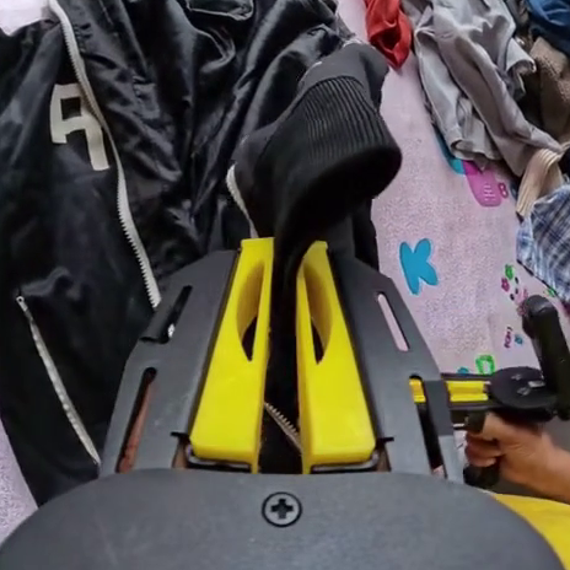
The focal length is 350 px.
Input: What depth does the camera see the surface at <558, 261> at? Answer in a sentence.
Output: From the viewpoint of this photo, the surface at <558, 261> is 689mm away.
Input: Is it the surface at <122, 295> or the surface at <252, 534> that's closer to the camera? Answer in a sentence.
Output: Looking at the surface at <122, 295> and the surface at <252, 534>, what sits nearer the lens is the surface at <252, 534>.
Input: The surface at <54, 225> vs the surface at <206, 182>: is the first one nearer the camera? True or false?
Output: True.
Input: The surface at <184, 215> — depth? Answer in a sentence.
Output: Along the camera's viewing axis, the surface at <184, 215> is 296mm out.
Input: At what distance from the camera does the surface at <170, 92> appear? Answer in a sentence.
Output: The surface at <170, 92> has a depth from the camera of 302mm.
